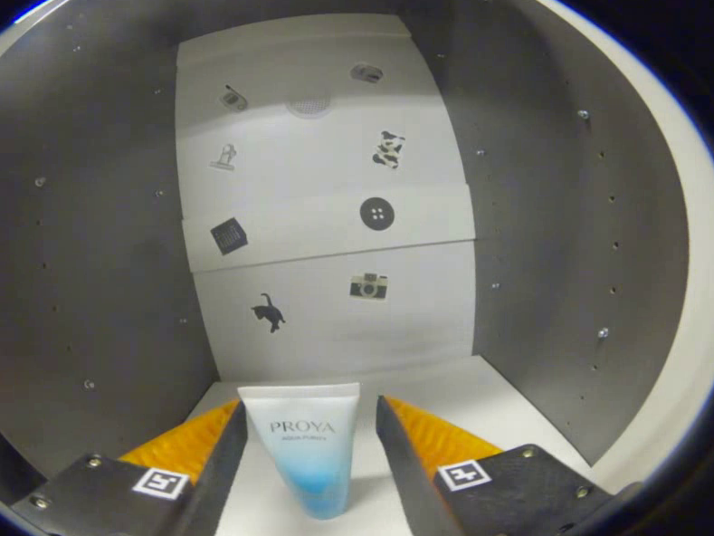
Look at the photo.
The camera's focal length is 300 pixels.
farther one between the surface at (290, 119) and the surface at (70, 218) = surface at (290, 119)
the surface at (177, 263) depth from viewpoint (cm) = 29.3
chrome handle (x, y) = not in frame
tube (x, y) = (307, 444)
